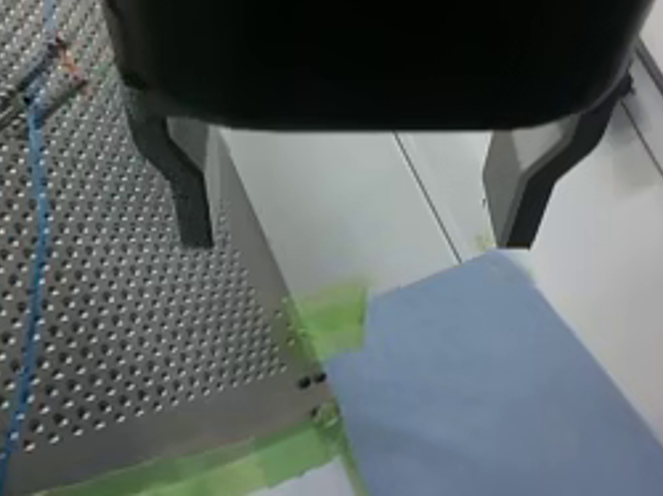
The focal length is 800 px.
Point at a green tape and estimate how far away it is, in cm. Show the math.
Position in the image: (327, 311)
Endpoints: (297, 333), (365, 311)
Apparent span = sqrt((365 - 297)^2 + (333 - 311)^2) = 71 px
True span: about 7.3 cm
Depth = focal length * true span / apparent span = 800 * 7.3 / 71 = 82.3 cm
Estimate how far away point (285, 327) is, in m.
0.799
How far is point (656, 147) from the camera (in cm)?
127.1
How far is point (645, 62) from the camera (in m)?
1.271
